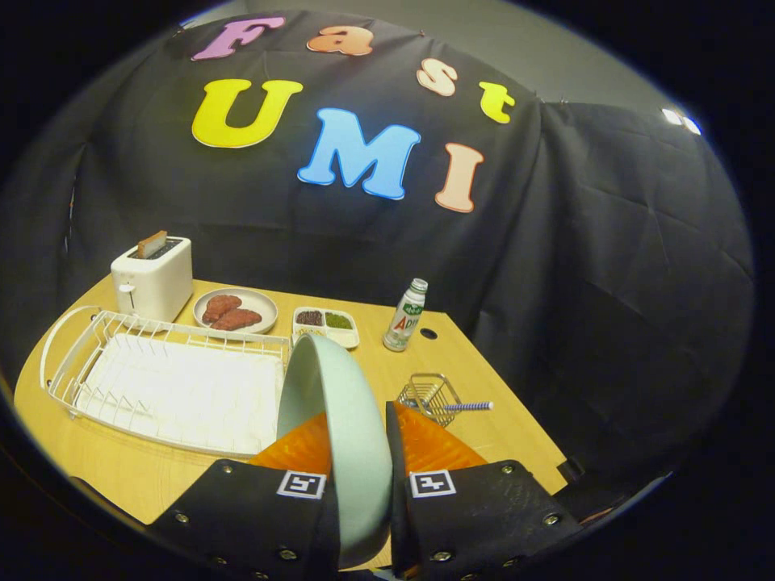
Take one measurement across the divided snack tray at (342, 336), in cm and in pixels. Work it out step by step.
Physical span ≈ 15.5 cm
Edges: (292, 324), (357, 330)
Span in the image = √((357 - 292)² + (330 - 324)²) = 65 px
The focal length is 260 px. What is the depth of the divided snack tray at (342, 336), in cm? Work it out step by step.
Distance from the camera = focal length × physical span / span in the image = 260 × 15.5 / 65 = 62.0 cm
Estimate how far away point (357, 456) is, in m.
0.079
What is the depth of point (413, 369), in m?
0.553
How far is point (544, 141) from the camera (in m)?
0.782
